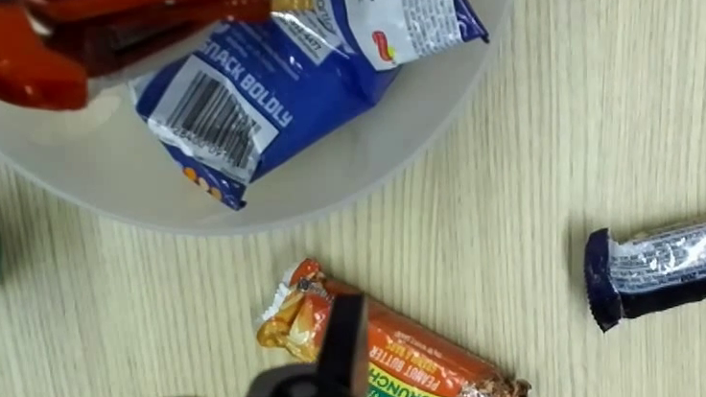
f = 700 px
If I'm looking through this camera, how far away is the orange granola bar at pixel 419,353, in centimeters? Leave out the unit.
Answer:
30.5
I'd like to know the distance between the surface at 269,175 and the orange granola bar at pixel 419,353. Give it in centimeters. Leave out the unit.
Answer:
10.4
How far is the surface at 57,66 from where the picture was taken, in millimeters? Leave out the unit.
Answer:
178
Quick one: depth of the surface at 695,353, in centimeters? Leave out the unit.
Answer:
31.7
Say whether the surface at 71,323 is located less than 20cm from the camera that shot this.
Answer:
No.
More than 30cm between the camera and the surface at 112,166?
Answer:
No.
